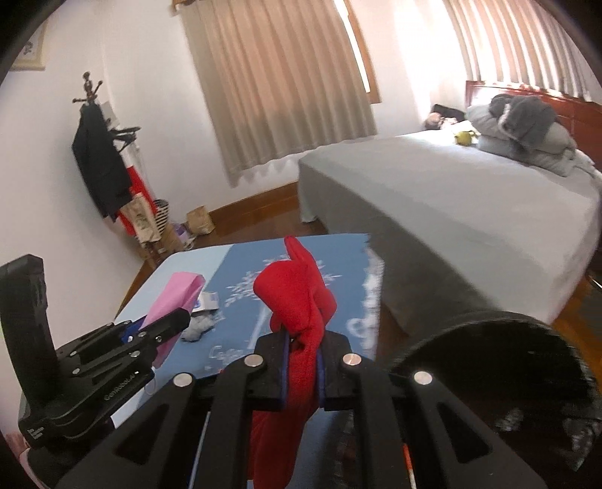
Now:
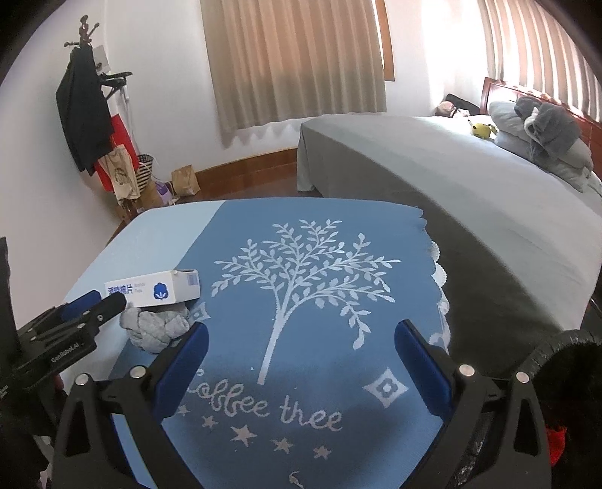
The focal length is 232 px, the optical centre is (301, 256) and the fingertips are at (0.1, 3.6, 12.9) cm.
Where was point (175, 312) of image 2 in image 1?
[204, 316]
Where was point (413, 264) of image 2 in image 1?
[351, 277]
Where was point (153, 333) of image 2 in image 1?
[192, 327]
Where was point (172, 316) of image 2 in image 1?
[202, 318]
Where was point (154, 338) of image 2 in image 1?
[192, 330]
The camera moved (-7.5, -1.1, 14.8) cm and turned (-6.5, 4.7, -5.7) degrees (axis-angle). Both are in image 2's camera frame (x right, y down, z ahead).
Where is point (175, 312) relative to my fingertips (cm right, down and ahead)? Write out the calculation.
Match in image 1: (204, 316)
Lens distortion: too large to triangulate
Depth by eye ≈ 19.7 cm
Right of the camera ≈ -12.3 cm
Down from the camera ≈ 5.4 cm
Offset = (right, down, depth) − fingertips = (-12.3, 5.4, 19.7) − (0.1, 3.6, 12.9) = (-12.4, 1.8, 6.8) cm
Would closing now pinch that exact spot? no
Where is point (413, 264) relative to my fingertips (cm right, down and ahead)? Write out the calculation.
Match in image 1: (351, 277)
Lens distortion: too large to triangulate
Depth by eye ≈ 23.3 cm
Right of the camera ≈ 12.2 cm
Down from the camera ≈ 0.9 cm
Offset = (right, down, depth) − fingertips = (12.2, 0.9, 23.3) − (0.1, 3.6, 12.9) = (12.1, -2.7, 10.4) cm
Would closing now pinch that exact spot? no
